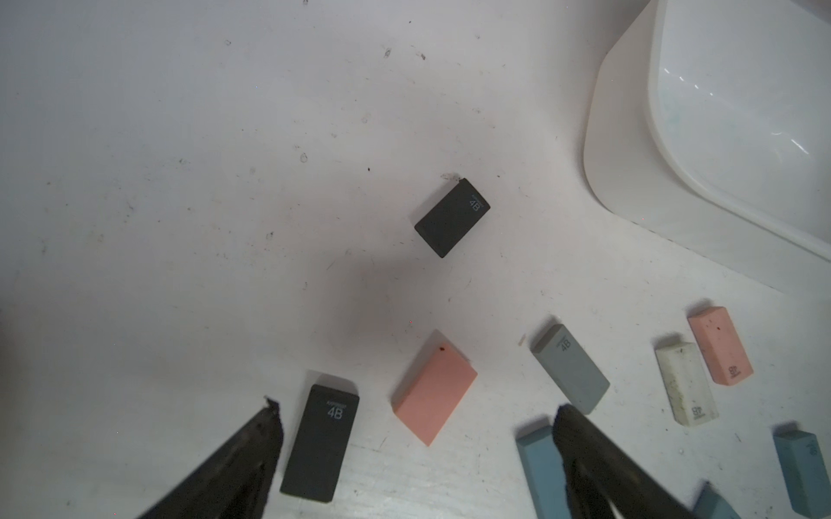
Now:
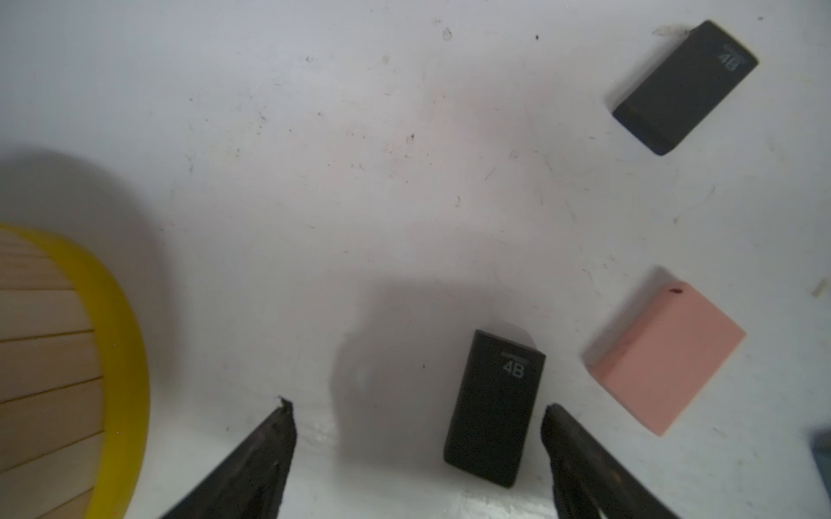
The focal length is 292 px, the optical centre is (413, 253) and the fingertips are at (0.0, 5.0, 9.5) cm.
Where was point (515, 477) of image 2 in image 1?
[333, 494]
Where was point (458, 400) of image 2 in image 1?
[294, 442]
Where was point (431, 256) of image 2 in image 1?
[280, 328]
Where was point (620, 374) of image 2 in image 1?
[406, 407]
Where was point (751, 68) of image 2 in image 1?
[486, 210]
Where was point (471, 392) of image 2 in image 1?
[302, 435]
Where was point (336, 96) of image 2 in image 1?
[206, 196]
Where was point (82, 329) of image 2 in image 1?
out of view
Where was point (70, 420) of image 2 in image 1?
out of view
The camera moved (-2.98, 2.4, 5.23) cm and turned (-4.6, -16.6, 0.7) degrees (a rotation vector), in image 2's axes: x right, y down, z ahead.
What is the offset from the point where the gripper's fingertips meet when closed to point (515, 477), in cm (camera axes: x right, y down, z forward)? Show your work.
In image 1: (333, 494)
Lens distortion: small
Corrected for the turn = (333, 494) rotated by (4.6, 16.6, -0.7) degrees = (424, 450)
Shift in x = 424 - 515 = -91 px
Pixels from centre = 424 - 413 = 11 px
Depth = (focal length * move right - pixels from centre * move ahead) / shift = (292 * (-2.98) - 11 * 5.23) / (-91) = (-870.16 - 57.53) / (-91) = -927.69 / (-91) = 10.2 cm
Right of the camera: about 3.6 cm
Down from the camera: about 7.3 cm
Offset = (right, down, depth) - fingertips = (3.6, 7.3, 10.2) - (0.0, 5.0, 9.5) = (3.6, 2.3, 0.7) cm
Between the fingers? no
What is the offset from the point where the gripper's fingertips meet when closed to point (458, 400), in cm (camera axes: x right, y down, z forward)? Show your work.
In image 1: (294, 442)
Lens distortion: small
Corrected for the turn = (294, 442) rotated by (4.6, 16.6, -0.7) degrees = (389, 400)
Shift in x = 389 - 458 = -69 px
Pixels from centre = 389 - 413 = -24 px
Depth = (focal length * move right - pixels from centre * move ahead) / shift = (292 * (-2.98) - (-24) * 5.23) / (-69) = (-870.16 - (-125.52)) / (-69) = -744.64 / (-69) = 10.8 cm
Right of the camera: about 1.7 cm
Down from the camera: about 5.1 cm
Offset = (right, down, depth) - fingertips = (1.7, 5.1, 10.8) - (0.0, 5.0, 9.5) = (1.7, 0.1, 1.3) cm
Between the fingers? maybe
